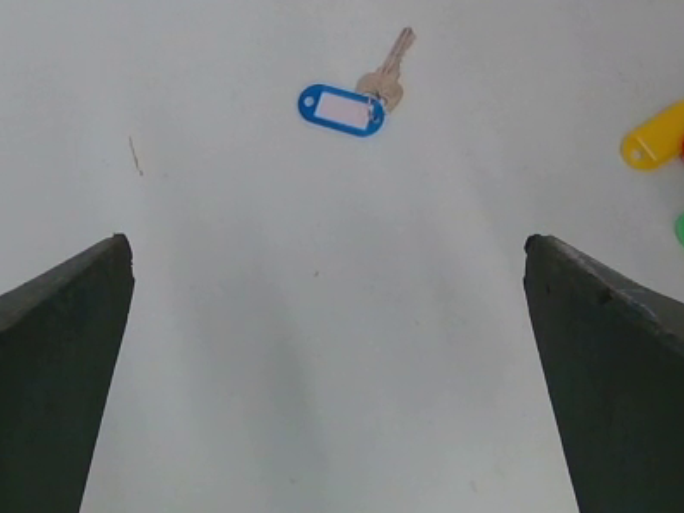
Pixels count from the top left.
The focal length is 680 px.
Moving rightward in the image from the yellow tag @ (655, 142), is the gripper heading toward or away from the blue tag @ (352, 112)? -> away from
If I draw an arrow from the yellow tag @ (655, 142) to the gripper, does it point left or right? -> left
